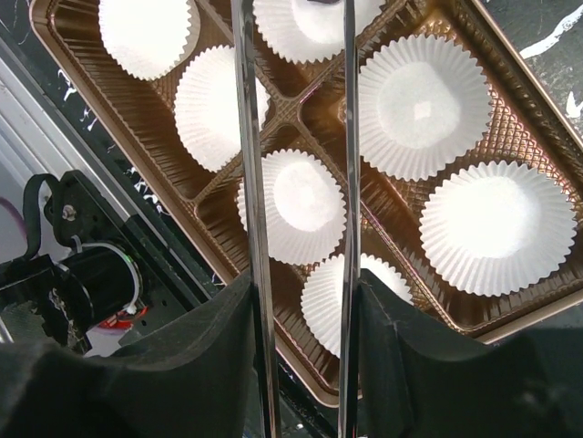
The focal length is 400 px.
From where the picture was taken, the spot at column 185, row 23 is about 0.246 m away.
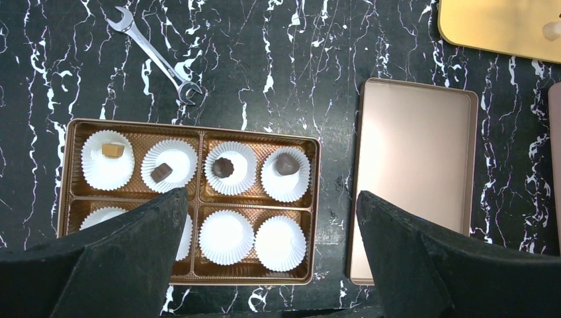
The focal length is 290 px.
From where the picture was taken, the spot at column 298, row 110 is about 0.440 m away.
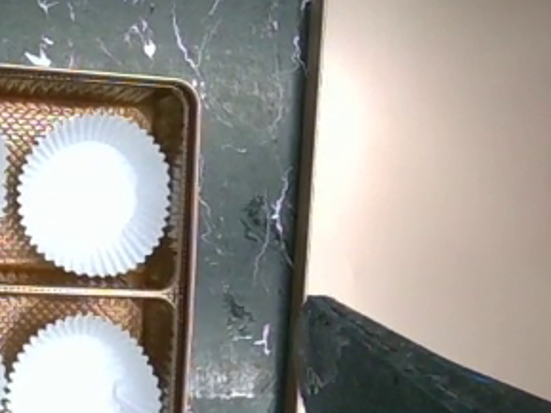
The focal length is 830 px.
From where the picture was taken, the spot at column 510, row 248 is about 0.501 m away.
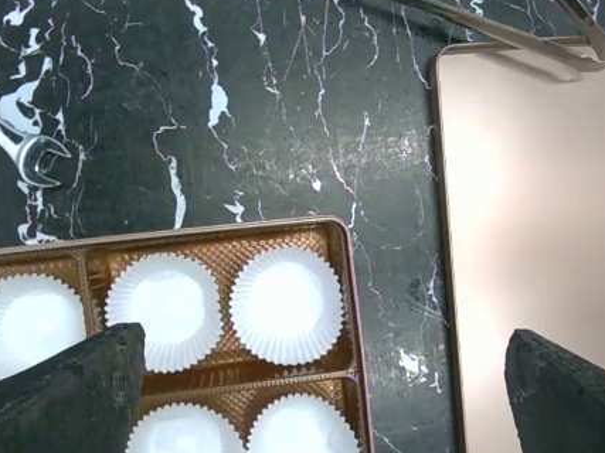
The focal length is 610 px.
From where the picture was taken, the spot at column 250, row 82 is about 0.419 m away.
